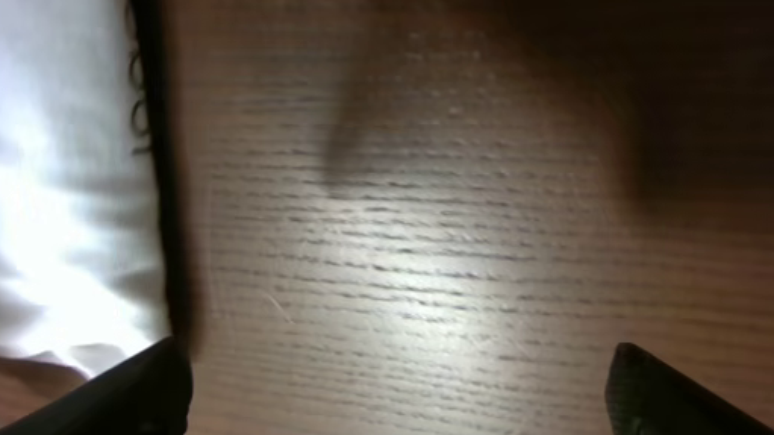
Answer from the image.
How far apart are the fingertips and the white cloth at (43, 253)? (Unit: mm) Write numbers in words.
One hundred twenty-four millimetres
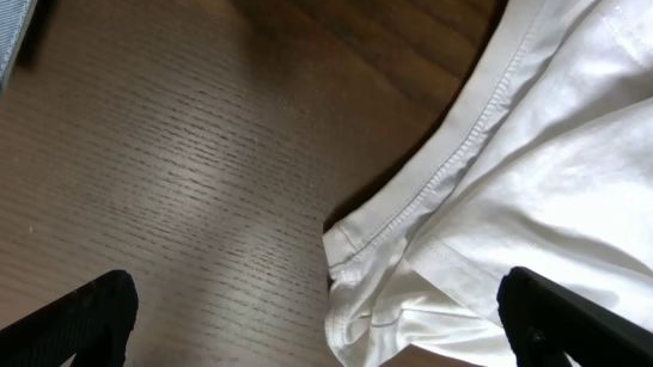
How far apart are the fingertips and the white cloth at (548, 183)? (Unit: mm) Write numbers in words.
One hundred fifty-seven millimetres
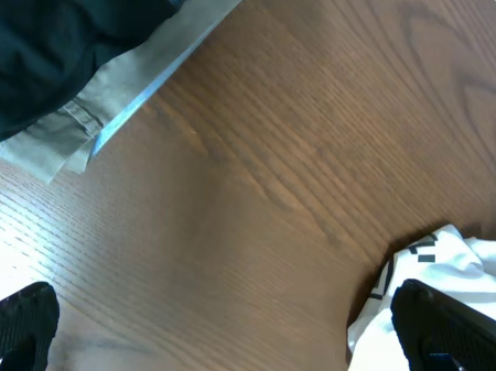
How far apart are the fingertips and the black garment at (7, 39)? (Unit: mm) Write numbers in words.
One hundred ninety-four millimetres
